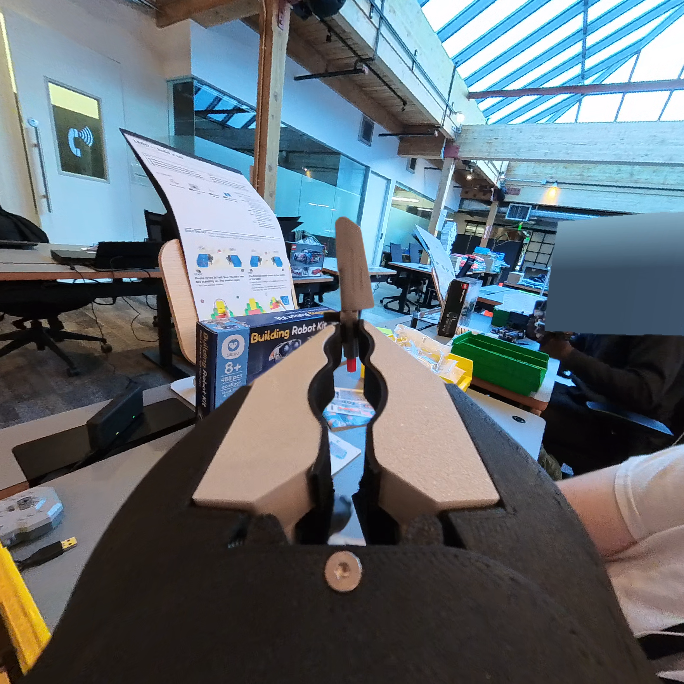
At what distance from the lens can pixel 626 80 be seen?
16.214 feet

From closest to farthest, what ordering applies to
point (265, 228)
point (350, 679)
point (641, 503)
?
point (350, 679) → point (641, 503) → point (265, 228)

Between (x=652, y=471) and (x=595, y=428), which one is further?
(x=595, y=428)

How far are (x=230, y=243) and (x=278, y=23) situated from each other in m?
3.453

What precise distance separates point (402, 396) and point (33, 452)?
67.1cm

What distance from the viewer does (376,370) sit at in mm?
101

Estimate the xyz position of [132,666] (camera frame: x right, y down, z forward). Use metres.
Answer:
(-0.027, 0.043, 0.040)

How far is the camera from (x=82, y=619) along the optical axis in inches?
1.90

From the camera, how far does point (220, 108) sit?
4.069 metres

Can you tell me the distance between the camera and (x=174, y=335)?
2.790 meters

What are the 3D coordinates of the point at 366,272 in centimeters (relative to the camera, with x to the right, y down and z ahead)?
(1.1, -3.0, 13.7)

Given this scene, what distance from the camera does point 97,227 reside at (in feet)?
12.656

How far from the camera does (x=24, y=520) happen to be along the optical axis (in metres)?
0.370

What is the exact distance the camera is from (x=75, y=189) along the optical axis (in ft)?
11.859

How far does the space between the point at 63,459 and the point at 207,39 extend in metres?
4.851

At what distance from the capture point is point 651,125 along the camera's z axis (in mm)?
4753

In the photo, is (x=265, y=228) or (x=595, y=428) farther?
(x=595, y=428)

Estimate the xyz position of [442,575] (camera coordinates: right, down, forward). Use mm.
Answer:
(16, 37, 47)

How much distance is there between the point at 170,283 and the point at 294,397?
55.3 cm

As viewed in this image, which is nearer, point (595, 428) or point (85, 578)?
point (85, 578)

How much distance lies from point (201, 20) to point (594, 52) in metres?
5.774

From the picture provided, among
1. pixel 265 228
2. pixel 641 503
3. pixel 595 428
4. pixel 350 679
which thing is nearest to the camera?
pixel 350 679

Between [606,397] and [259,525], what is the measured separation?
144.2 centimetres
